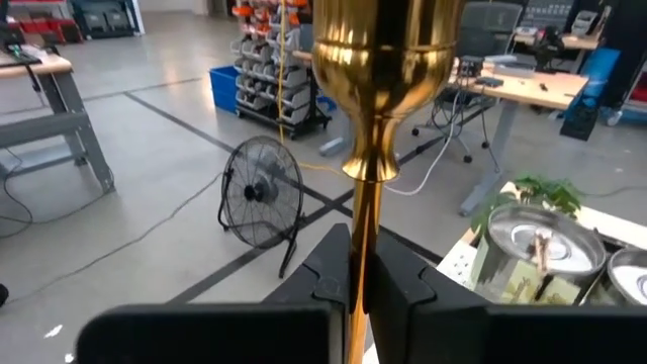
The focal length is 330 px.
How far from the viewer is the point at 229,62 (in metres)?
4.987

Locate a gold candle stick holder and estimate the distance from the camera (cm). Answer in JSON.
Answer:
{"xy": [379, 91], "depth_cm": 7.1}

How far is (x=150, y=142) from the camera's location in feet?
9.186

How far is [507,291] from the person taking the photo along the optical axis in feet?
0.739

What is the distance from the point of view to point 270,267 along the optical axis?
1.647 m

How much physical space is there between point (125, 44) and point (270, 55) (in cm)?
447.8

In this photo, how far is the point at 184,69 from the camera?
476.4 centimetres

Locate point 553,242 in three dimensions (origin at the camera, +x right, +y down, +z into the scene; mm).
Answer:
(164, 41, 234)

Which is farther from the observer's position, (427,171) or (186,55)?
(186,55)

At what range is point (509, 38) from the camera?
2.514m

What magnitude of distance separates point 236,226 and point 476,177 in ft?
5.795

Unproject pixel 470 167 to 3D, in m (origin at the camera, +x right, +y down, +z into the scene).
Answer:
(1.134, -0.141, 2.565)

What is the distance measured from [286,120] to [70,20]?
213.53 inches

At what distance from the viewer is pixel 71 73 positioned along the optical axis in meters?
1.839

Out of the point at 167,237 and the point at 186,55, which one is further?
the point at 186,55

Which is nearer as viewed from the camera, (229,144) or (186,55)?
(229,144)

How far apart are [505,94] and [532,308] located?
190.6cm

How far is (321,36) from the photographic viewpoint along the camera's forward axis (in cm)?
7.3
